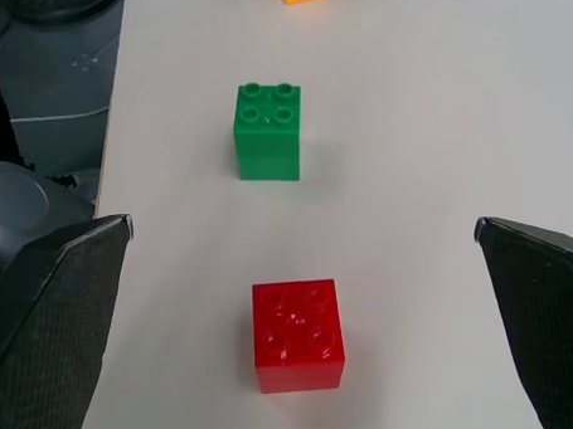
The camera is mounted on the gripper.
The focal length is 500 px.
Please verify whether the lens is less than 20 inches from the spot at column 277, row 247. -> Yep
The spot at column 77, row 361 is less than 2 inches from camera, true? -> Nope
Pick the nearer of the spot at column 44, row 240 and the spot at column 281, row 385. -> It looks like the spot at column 44, row 240 is nearer.
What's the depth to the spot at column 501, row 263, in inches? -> The depth is 4 inches.
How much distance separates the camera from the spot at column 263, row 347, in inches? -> The spot at column 263, row 347 sits about 7 inches away.
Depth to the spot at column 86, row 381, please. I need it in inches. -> Around 3 inches.
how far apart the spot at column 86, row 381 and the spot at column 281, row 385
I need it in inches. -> Best guess: 5 inches.
